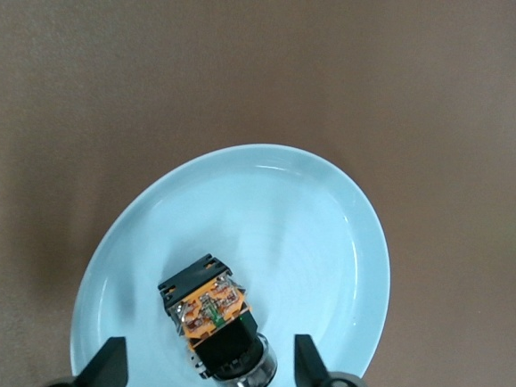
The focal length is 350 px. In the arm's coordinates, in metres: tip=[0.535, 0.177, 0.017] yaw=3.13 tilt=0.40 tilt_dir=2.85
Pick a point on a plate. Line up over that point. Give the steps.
Plate: pixel (302, 224)
Spot straight below the gripper: (211, 348)
Gap right in the image ≈ 0.065 m
Gap up in the image ≈ 0.050 m
Image right, in the arm's axes = (cos(yaw), sin(yaw)) = (cos(3.13), sin(3.13)) = (-1.000, 0.012)
Image up, in the arm's axes = (-sin(yaw), cos(yaw)) = (-0.012, -1.000)
Move = gap right × image right + gap up × image up = 0.065 × (-1.000, 0.012) + 0.050 × (-0.012, -1.000) = (-0.066, -0.049) m
New position = tip + move = (0.535, 0.177) + (-0.066, -0.049) = (0.469, 0.128) m
Length of the move = √((-0.066)² + (-0.049)²) = 0.082 m
Lined up to begin with (within 0.02 m)? 0.082 ≥ 0.02, so no
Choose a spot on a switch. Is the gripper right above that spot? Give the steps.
Switch: pixel (214, 316)
Spot straight below the gripper: (211, 348)
Gap right in the image ≈ 0.000 m
Gap up in the image ≈ 0.018 m
Image right, in the arm's axes = (cos(yaw), sin(yaw)) = (cos(3.13), sin(3.13)) = (-1.000, 0.012)
Image up, in the arm's axes = (-sin(yaw), cos(yaw)) = (-0.012, -1.000)
Move = gap right × image right + gap up × image up = 0.000 × (-1.000, 0.012) + 0.018 × (-0.012, -1.000) = (0.000, -0.018) m
New position = tip + move = (0.535, 0.177) + (0.000, -0.018) = (0.535, 0.159) m
Length of the move = √(0.000² + (-0.018)²) = 0.018 m
Lined up (within 0.02 m)? 0.018 < 0.02, so yes
